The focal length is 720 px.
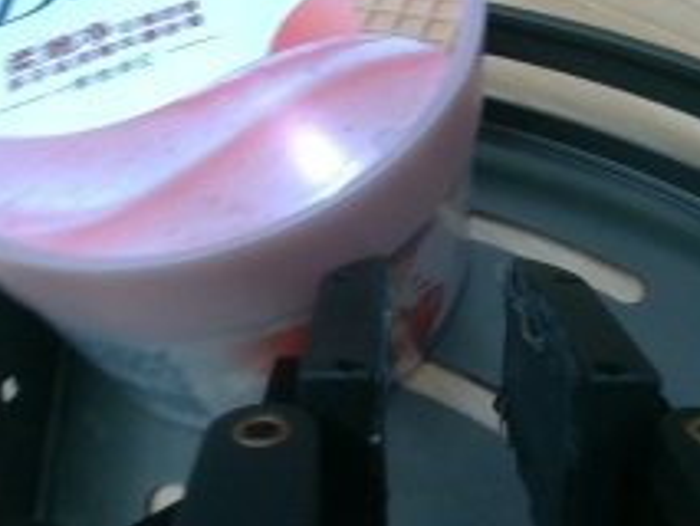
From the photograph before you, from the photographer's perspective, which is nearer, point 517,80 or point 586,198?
point 586,198

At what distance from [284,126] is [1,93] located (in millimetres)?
45

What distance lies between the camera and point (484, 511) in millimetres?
137

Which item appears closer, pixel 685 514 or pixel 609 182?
pixel 685 514

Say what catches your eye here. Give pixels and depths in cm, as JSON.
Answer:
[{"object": "tub", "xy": [172, 93], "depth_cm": 10.6}]

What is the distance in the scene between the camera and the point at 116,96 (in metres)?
0.11

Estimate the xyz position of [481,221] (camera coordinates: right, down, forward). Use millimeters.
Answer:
(32, -10, 172)

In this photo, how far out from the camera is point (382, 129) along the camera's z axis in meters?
0.10

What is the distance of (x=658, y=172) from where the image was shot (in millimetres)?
166

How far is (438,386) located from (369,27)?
7.7 centimetres

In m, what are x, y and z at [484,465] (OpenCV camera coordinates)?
(0.027, 0.041, 0.142)

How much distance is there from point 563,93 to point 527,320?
114mm

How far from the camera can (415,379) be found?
153mm

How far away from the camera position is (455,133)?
0.350 ft

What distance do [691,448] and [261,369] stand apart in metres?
0.07

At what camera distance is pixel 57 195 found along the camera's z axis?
9.9 cm

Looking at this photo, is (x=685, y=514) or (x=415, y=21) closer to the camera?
(x=685, y=514)

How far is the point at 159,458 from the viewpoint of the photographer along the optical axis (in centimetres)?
15.1
